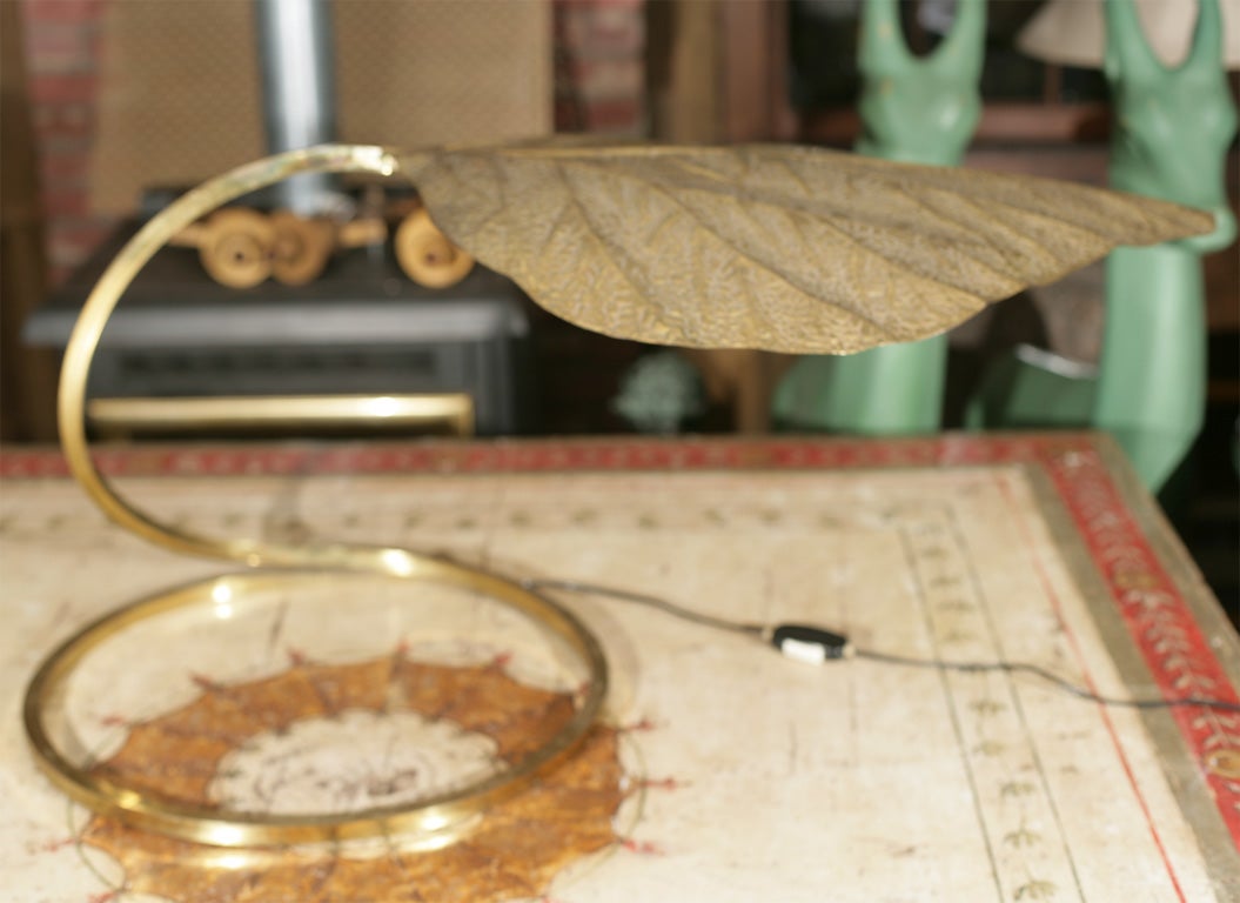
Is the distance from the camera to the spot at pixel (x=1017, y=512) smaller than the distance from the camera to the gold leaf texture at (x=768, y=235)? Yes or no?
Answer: no
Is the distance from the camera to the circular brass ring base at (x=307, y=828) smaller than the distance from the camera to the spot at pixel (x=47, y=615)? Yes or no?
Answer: yes
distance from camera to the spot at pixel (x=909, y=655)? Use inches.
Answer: 52.9 in
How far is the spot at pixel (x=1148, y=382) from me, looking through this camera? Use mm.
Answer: 1663 mm
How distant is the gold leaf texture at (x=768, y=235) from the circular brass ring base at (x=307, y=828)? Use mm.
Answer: 352 mm
